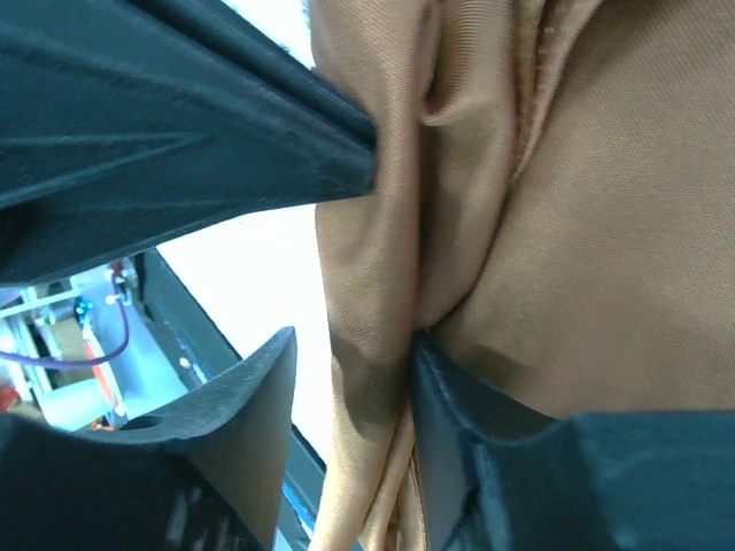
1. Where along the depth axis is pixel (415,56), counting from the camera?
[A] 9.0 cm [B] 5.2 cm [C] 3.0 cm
A
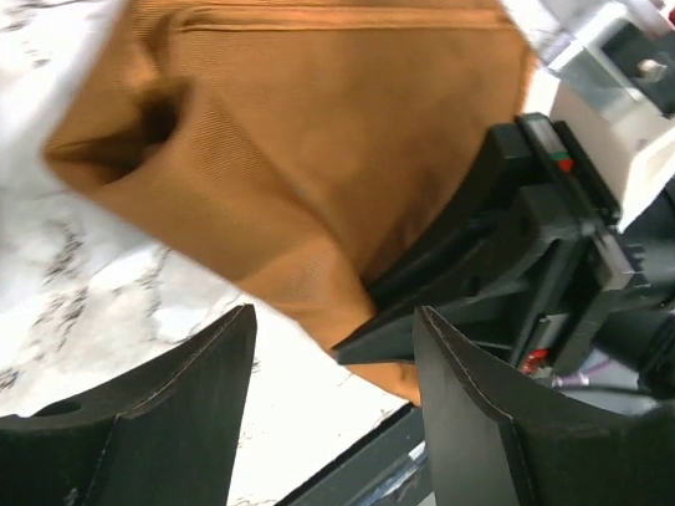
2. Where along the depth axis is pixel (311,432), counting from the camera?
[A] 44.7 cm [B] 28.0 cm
B
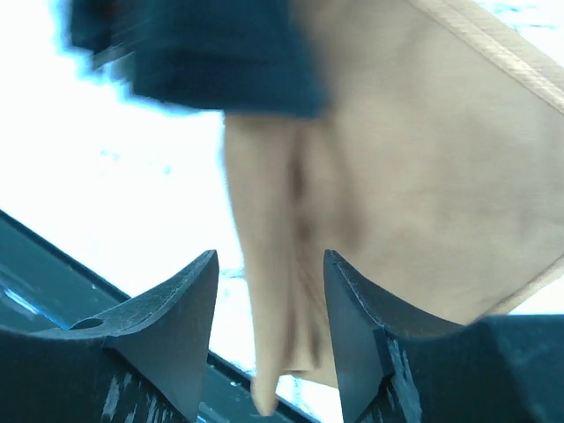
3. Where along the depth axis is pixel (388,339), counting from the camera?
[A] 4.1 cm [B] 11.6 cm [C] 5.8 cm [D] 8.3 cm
C
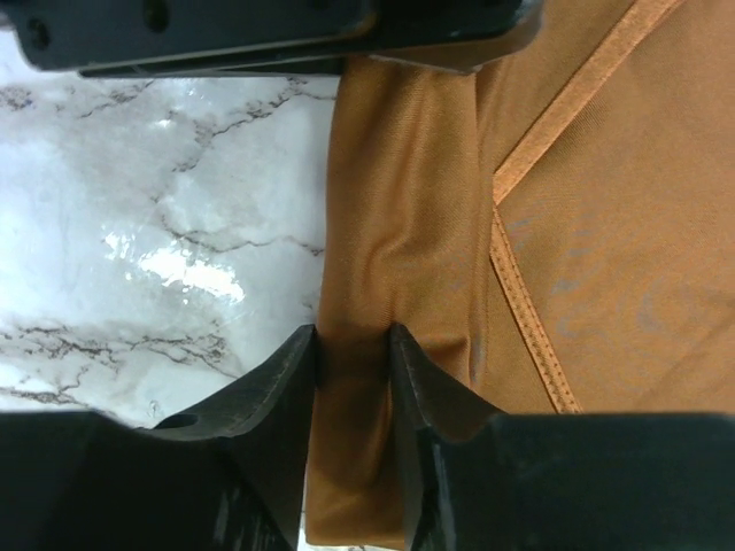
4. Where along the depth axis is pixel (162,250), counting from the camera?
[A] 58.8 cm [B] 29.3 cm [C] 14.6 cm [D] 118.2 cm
C
